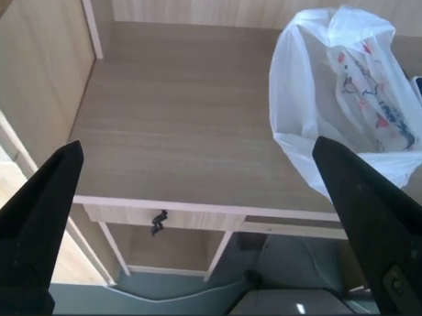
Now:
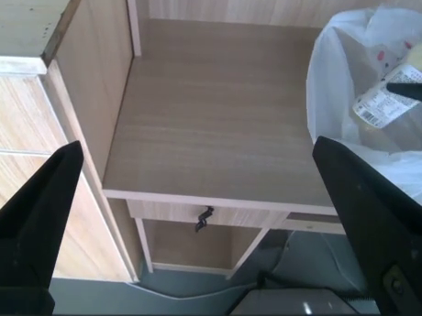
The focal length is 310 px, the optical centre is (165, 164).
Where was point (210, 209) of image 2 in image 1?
[164, 212]
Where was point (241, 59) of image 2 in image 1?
[204, 61]
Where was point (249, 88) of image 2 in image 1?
[210, 90]
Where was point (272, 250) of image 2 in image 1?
[250, 252]
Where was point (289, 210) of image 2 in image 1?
[241, 213]
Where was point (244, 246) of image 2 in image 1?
[215, 249]
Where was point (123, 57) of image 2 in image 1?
[80, 60]
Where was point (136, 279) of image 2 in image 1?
[112, 282]
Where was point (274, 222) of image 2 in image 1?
[233, 224]
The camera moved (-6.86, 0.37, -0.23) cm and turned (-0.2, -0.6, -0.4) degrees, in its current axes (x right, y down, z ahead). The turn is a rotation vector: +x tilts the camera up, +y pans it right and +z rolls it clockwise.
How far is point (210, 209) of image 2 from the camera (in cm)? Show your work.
Match in image 1: (164, 212)
Lens distortion: small
With the camera's turn undone = (164, 212) rotated by (0.2, 0.6, 0.4) degrees = (167, 211)
Parallax in x = 167 - 210 = -43 px
Pixels from centre = 167 - 165 = 2 px
Depth = (focal length * move right - pixels from centre * move ahead) / parallax = (310 * (-6.86) - 2 * (-0.23)) / (-43) = (-2126.6 - (-0.46)) / (-43) = -2126.14 / (-43) = 49.4 cm
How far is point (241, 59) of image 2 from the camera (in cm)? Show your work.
Match in image 1: (204, 61)
Lens distortion: small
With the camera's turn undone = (204, 61) rotated by (0.2, 0.6, 0.4) degrees = (208, 60)
Parallax in x = 208 - 241 = -33 px
Pixels from centre = 208 - 165 = 43 px
Depth = (focal length * move right - pixels from centre * move ahead) / parallax = (310 * (-6.86) - 43 * (-0.23)) / (-33) = (-2126.6 - (-9.89)) / (-33) = -2116.71 / (-33) = 64.1 cm
